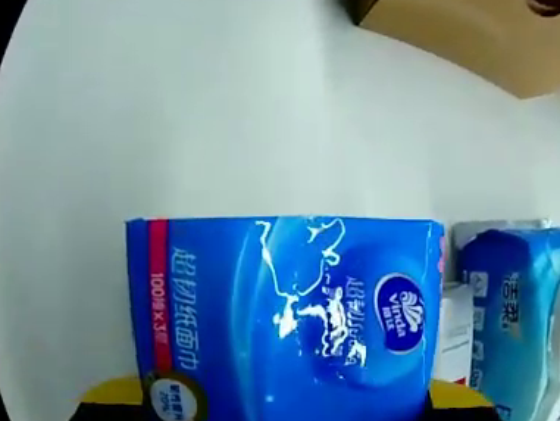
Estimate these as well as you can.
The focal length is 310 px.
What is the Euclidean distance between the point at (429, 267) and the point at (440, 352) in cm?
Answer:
7.0
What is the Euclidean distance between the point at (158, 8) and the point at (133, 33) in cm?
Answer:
2.2
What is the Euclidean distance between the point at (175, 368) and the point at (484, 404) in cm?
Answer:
9.2
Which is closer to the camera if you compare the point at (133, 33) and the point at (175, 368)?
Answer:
point at (175, 368)
